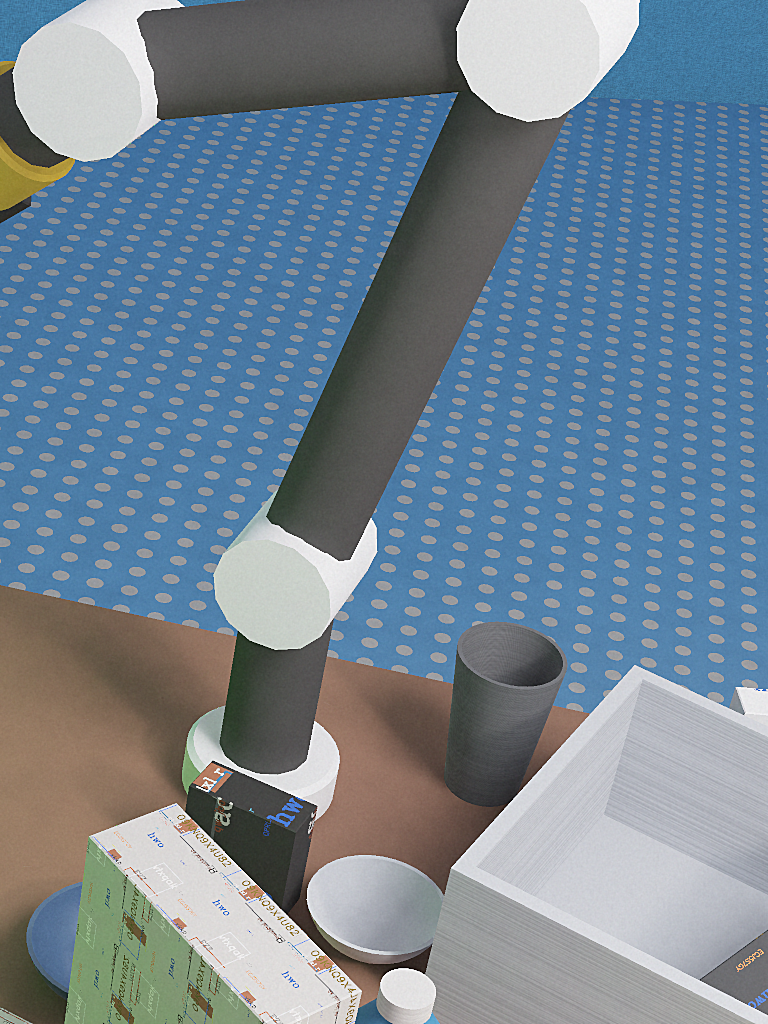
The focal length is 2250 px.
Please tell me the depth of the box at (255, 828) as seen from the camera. The depth of the box at (255, 828) is 4.5ft.
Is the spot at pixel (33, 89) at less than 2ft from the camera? no
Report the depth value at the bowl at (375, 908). The z-distance from the camera to the bowl at (375, 908) is 4.7ft.
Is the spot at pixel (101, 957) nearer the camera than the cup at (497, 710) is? yes
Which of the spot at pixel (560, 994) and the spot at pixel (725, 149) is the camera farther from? Of the spot at pixel (560, 994) and the spot at pixel (725, 149), the one sitting further away is the spot at pixel (725, 149).
